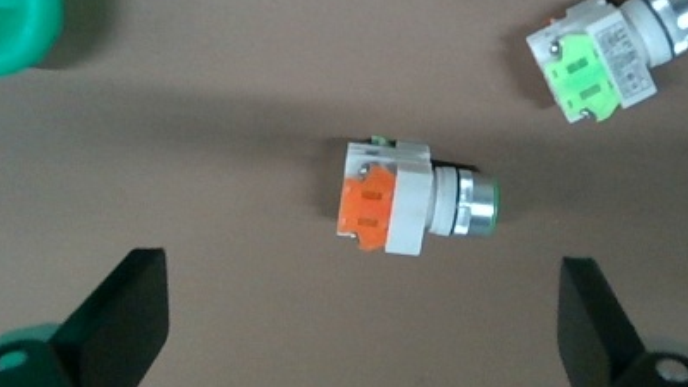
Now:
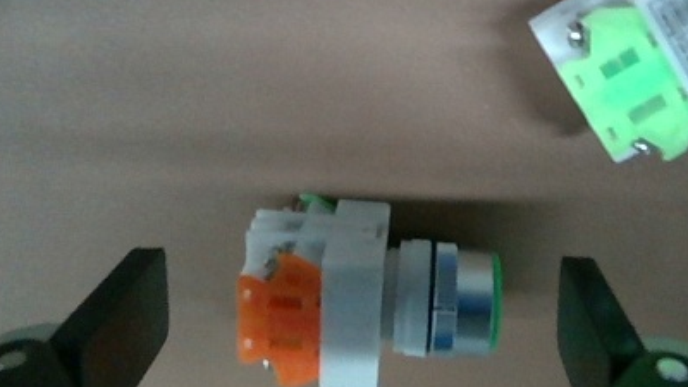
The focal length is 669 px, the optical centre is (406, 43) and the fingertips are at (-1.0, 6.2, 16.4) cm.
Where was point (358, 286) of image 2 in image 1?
[417, 187]
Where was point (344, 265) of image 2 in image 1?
[411, 175]
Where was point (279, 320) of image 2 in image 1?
[366, 207]
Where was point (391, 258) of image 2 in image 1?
[432, 176]
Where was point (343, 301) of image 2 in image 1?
[407, 197]
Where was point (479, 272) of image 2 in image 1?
[485, 187]
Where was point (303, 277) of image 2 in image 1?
[384, 181]
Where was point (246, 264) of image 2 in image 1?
[346, 171]
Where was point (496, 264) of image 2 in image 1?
[495, 183]
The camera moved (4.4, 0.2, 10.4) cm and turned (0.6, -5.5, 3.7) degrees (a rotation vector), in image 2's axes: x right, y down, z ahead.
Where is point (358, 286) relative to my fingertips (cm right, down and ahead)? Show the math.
Same point in image 1: (417, 187)
Lens distortion: small
With the camera's turn undone = (417, 187) rotated by (-0.6, 5.5, -3.7) degrees = (491, 192)
Parallax in x = 491 − 358 = 133 px
Pixels from centre = 491 − 406 = 85 px
Depth = (focal length × move right − pixels from centre × move ahead) / parallax = (669 × 4.4 − 85 × 10.4) / 133 = (2943.6 − 884) / 133 = 2059.6 / 133 = 15.5 cm
Right of the camera = (x − centre x) × depth / focal length = (358 − 406) × 15.5 / 669 = -1.1 cm
Down from the camera = (y − centre y) × depth / focal length = (286 − 43) × 15.5 / 669 = 5.6 cm
From the fingertips = (right, down, depth) − fingertips = (-1.1, 5.6, 15.5) − (-1.0, 6.2, 16.4) = (-0.1, -0.6, -0.9) cm
Between the fingers? yes
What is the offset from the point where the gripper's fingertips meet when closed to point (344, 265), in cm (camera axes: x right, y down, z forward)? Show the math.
Same point in image 1: (411, 175)
Lens distortion: small
With the camera's turn undone = (411, 175) rotated by (-0.6, 5.5, -3.7) degrees = (484, 180)
Parallax in x = 484 − 344 = 140 px
Pixels from centre = 484 − 406 = 78 px
Depth = (focal length × move right − pixels from centre × move ahead) / parallax = (669 × 4.4 − 78 × 10.4) / 140 = (2943.6 − 811.2) / 140 = 2132.4 / 140 = 15.2 cm
Right of the camera = (x − centre x) × depth / focal length = (344 − 406) × 15.2 / 669 = -1.4 cm
Down from the camera = (y − centre y) × depth / focal length = (265 − 43) × 15.2 / 669 = 5.0 cm
From the fingertips = (right, down, depth) − fingertips = (-1.4, 5.0, 15.2) − (-1.0, 6.2, 16.4) = (-0.4, -1.2, -1.2) cm
Between the fingers? maybe
